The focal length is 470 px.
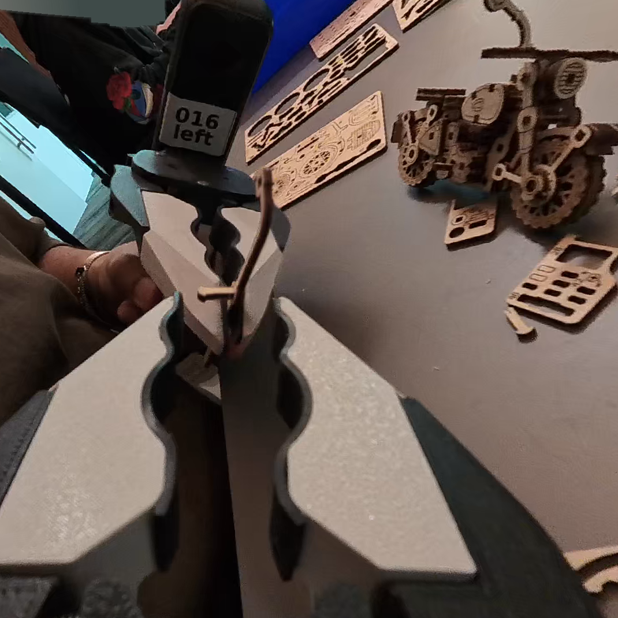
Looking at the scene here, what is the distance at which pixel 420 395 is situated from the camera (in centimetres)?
19.6

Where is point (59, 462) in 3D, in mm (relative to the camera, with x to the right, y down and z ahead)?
(-42, 26, 70)

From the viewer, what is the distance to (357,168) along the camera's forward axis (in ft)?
1.139

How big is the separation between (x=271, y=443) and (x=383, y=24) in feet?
1.463

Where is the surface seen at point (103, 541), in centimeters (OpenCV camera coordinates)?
(-2.9, 3.3, 5.9)

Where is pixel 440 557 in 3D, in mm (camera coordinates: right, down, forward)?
(17, 35, 66)

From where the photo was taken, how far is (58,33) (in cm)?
101.0

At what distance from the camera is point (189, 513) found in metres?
0.212

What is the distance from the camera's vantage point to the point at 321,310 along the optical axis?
266 mm

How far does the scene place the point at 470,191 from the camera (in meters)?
0.262

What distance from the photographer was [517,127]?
21.0 cm

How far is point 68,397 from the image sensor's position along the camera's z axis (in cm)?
8.4

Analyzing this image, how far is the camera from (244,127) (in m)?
0.571
